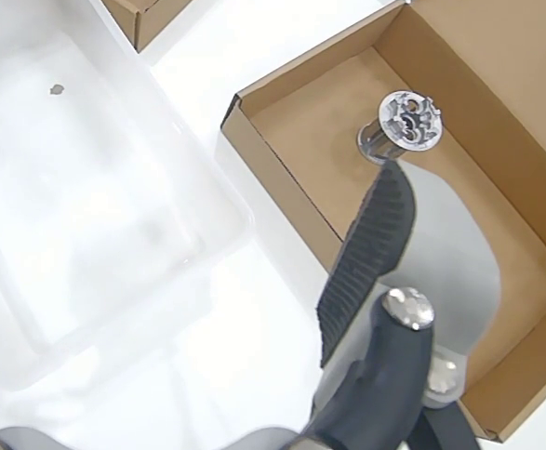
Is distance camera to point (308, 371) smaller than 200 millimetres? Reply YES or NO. NO.
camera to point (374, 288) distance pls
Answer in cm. 9.0 centimetres.
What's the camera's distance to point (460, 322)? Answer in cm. 9.4 centimetres.
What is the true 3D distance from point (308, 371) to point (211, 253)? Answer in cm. 12.6 centimetres.
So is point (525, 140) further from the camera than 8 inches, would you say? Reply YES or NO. YES.
